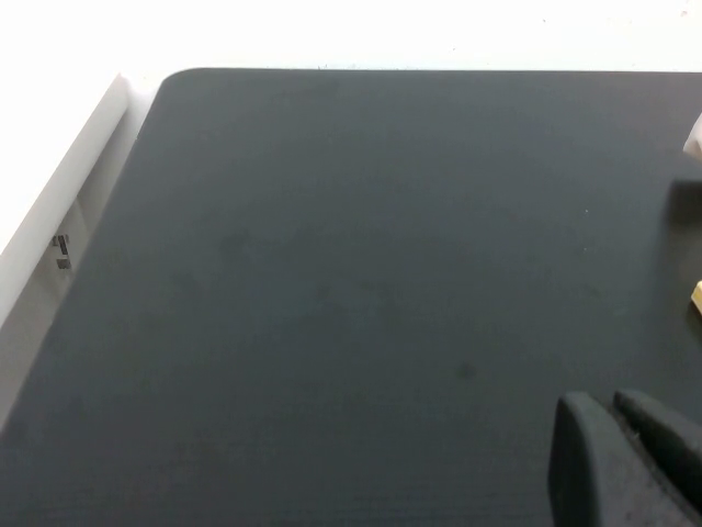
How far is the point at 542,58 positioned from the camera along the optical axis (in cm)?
69.3

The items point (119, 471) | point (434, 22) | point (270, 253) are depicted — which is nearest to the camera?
point (119, 471)

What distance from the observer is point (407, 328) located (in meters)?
0.36

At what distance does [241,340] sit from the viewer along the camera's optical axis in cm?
35.0

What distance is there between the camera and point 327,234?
0.42 m

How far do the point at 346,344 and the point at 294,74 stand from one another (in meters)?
0.33

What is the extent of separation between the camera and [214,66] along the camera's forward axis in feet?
2.29

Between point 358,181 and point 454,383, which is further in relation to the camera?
point 358,181

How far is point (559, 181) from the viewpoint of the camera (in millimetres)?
464

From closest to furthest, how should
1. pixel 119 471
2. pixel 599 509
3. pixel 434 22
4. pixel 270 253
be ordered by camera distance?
pixel 599 509, pixel 119 471, pixel 270 253, pixel 434 22

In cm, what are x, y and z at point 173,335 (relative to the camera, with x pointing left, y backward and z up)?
(9.2, -35.2, -3.3)

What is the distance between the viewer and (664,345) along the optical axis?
34.9cm

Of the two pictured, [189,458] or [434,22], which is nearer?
[189,458]

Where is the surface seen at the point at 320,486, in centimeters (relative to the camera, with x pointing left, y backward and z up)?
(1.1, -28.6, -9.2)

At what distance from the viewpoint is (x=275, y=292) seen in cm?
37.8

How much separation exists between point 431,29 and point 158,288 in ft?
1.42

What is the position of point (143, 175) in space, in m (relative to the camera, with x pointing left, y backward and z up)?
(0.144, -0.470, 0.069)

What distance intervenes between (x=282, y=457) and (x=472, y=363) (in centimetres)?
10.8

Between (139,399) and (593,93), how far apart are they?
0.45m

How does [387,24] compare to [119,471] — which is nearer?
[119,471]

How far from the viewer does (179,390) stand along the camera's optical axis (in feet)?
1.07

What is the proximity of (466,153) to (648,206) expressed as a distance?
0.13m

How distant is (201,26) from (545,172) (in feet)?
1.28
